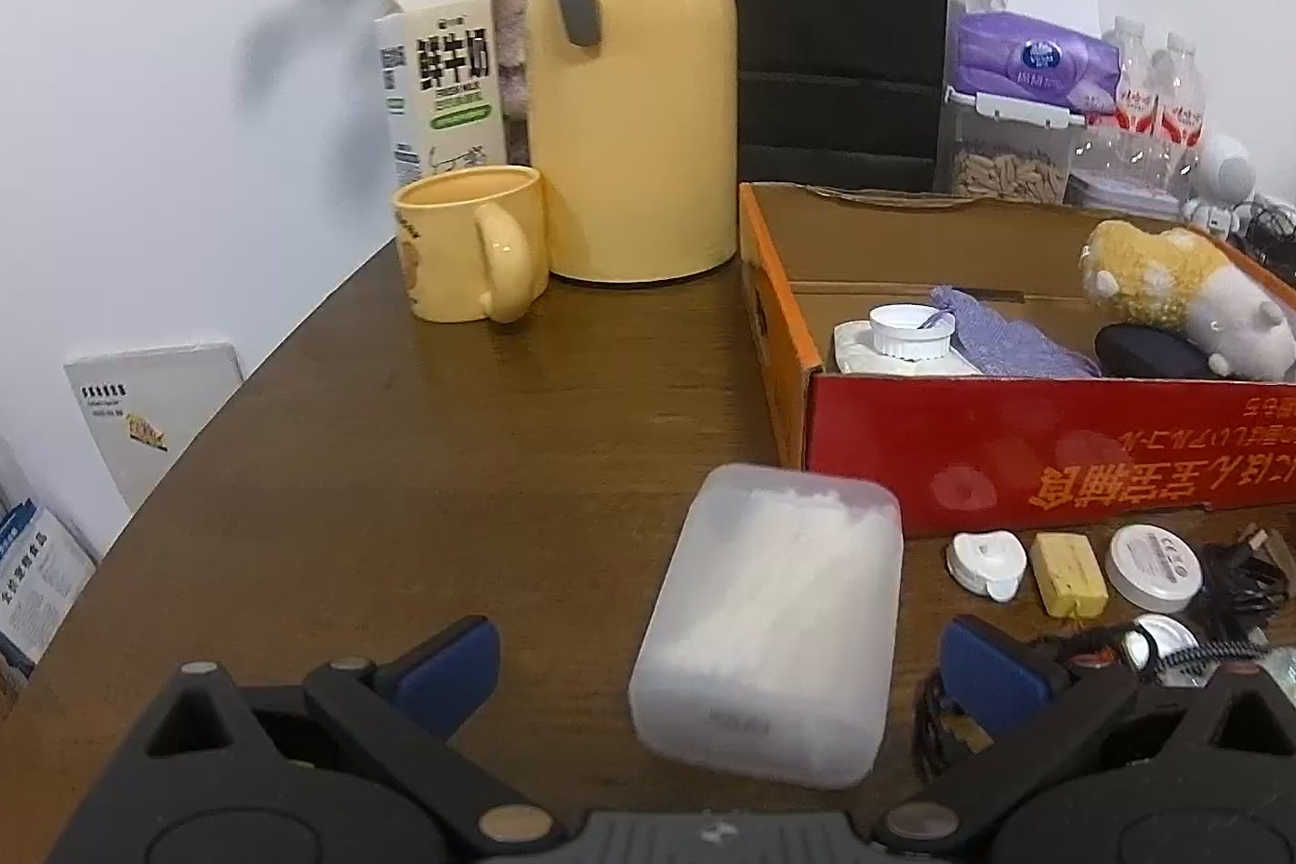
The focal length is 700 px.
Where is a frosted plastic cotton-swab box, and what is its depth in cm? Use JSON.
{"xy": [775, 629], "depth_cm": 16.7}
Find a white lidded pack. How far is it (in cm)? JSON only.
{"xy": [855, 353], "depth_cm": 32.6}
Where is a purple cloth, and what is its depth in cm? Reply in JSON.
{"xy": [1007, 338], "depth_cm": 32.6}
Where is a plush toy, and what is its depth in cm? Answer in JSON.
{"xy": [1181, 293], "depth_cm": 31.4}
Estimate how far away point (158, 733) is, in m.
0.062
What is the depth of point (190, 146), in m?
0.583
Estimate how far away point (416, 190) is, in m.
0.397
